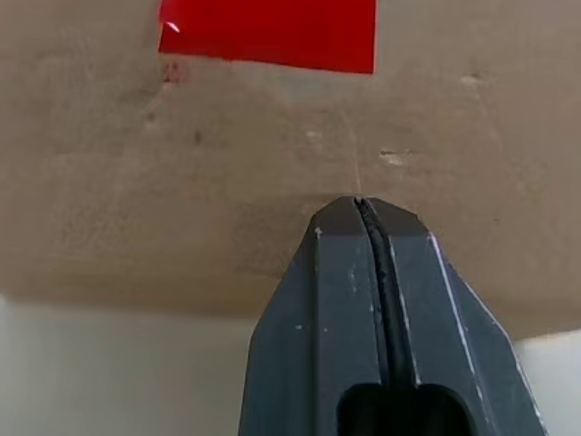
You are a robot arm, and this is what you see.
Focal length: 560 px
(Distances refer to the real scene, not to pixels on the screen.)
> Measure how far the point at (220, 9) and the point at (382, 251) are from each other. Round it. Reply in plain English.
Looks like 6cm.
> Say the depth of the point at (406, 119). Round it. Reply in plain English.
It's about 11cm away.
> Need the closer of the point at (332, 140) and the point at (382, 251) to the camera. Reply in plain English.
The point at (382, 251) is nearer the lens.
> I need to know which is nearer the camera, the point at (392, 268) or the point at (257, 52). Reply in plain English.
The point at (392, 268) is nearer.
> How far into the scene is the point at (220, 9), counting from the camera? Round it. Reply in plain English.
Looks like 11cm.
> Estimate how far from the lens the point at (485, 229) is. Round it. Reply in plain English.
Around 11cm.
